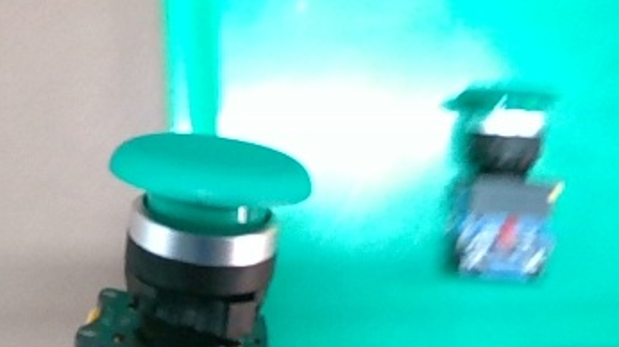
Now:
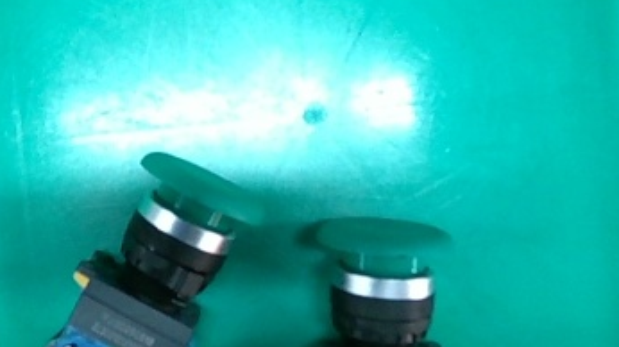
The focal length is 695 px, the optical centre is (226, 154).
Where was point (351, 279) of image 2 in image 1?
[486, 120]
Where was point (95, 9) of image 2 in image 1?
out of view
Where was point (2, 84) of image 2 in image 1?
out of view
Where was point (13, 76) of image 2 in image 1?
out of view
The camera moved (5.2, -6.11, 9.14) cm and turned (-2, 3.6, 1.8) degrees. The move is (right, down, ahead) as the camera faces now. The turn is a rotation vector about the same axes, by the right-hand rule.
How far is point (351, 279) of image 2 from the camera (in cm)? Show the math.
Same point in image 1: (486, 120)
Lens distortion: small
Corrected for the turn = (486, 120) rotated by (2, -3.6, -1.8) degrees = (436, 89)
Disparity in y = 89 − 279 = -190 px
Pixels from centre = 89 − 154 = -65 px
Depth = (focal length × move down − pixels from centre × move ahead) / disparity = (695 × (-6.11) − (-65) × 9.14) / (-190) = (-4246.45 − (-594.1)) / (-190) = -3652.35 / (-190) = 19.2 cm
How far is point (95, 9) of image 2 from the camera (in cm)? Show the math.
Same point in image 1: out of view, so can't triangulate
Depth ≈ 21.7 cm
